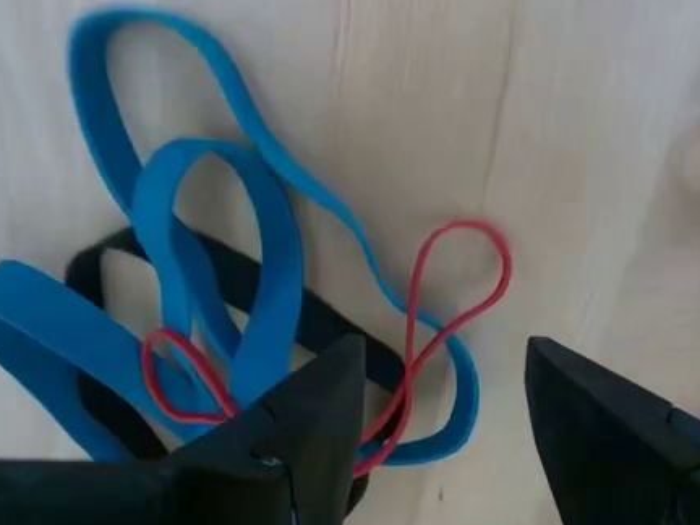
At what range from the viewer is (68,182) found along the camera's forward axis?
155 mm

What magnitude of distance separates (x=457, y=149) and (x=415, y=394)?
8.2 centimetres

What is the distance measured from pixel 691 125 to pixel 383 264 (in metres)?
0.093

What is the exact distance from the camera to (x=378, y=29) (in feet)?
0.436

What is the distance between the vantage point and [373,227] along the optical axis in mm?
153

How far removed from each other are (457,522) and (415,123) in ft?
0.487

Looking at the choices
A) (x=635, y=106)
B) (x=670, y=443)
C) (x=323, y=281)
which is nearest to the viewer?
(x=670, y=443)

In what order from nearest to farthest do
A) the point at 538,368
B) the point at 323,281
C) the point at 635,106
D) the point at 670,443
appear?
the point at 670,443 → the point at 538,368 → the point at 635,106 → the point at 323,281

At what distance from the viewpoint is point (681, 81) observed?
131mm

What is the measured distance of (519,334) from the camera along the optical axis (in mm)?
163

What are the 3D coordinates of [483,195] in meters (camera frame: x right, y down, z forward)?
(0.038, -0.019, 0.147)

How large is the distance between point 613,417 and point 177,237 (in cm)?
11.6

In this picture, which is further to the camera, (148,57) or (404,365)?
(404,365)

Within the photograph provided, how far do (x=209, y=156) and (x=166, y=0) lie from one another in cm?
4.0

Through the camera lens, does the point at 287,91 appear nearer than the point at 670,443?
No

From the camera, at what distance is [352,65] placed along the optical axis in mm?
137

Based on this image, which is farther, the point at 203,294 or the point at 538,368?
the point at 203,294

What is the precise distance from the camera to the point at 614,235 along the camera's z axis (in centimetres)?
14.8

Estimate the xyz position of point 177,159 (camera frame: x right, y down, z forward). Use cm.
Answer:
(-4.3, -2.6, 13.3)

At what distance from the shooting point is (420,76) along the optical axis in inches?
5.37

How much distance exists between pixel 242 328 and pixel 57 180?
67 millimetres

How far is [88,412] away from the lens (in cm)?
16.4

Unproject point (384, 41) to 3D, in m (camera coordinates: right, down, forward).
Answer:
(0.009, -0.056, 0.134)
